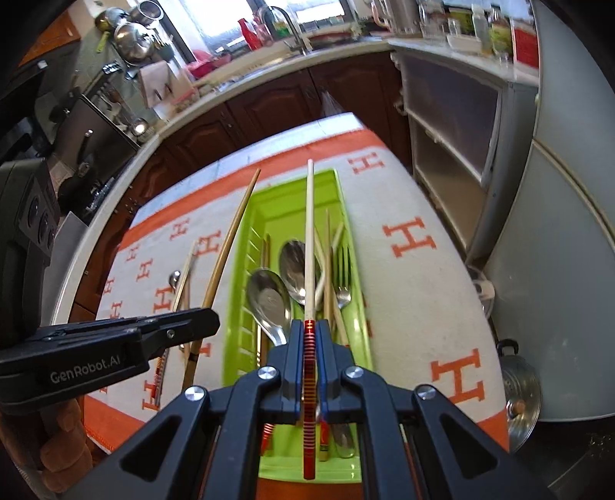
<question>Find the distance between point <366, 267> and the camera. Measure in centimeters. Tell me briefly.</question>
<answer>Point <366, 267> sits about 22.9 centimeters away.</answer>
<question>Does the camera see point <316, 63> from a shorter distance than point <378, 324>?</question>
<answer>Nope</answer>
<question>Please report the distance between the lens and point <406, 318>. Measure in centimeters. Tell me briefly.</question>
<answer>Estimated at 18.9 centimeters.</answer>
